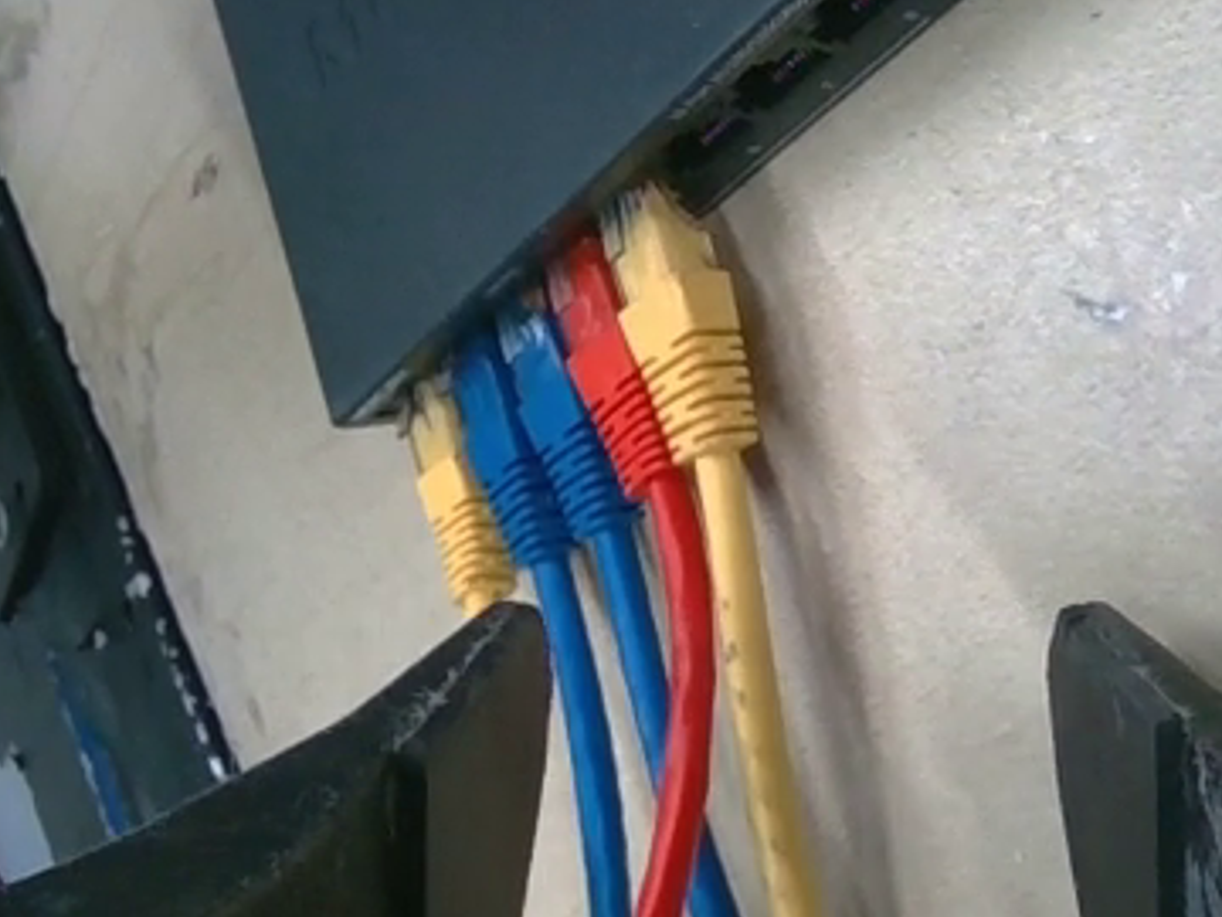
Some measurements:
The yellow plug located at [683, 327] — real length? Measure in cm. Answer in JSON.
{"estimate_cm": 3.4}
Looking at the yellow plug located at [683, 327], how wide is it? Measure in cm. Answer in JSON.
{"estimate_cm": 1.4}
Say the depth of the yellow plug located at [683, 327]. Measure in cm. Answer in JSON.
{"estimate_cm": 18.0}
